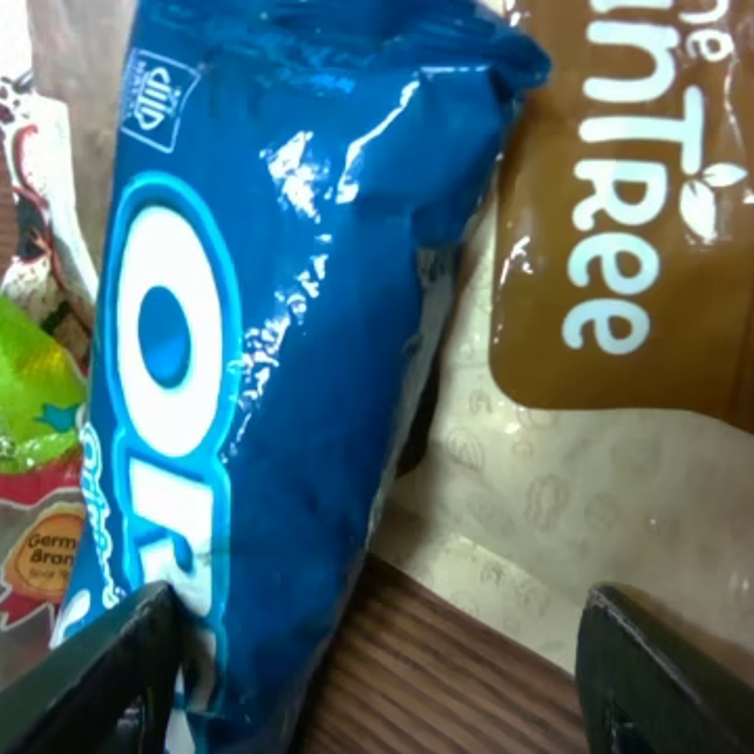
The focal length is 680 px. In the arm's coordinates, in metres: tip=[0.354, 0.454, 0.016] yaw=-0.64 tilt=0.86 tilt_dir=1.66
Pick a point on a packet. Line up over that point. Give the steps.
Packet: pixel (319, 112)
Going straight down, the gripper lands at: (452, 604)
Offset right in the image ≈ 0.014 m, after correcting for the viewing angle (in raw pixels, the point is left of the landing spot)
Offset up in the image ≈ 0.059 m
Image right, in the arm's axes = (cos(yaw), sin(yaw)) = (cos(-0.64), sin(-0.64)) = (0.802, -0.597)
Image up, in the arm's axes = (-sin(yaw), cos(yaw)) = (0.597, 0.802)
Move = offset right × image right + offset up × image up = 0.014 × (0.802, -0.597) + 0.059 × (0.597, 0.802) = (0.046, 0.039) m
Goal = tip + move = (0.354, 0.454) + (0.046, 0.039) = (0.400, 0.493) m
Length of the move = √(0.046² + 0.039²) = 0.060 m
Already lined up (within 0.02 m)? 0.060 ≥ 0.02, so no
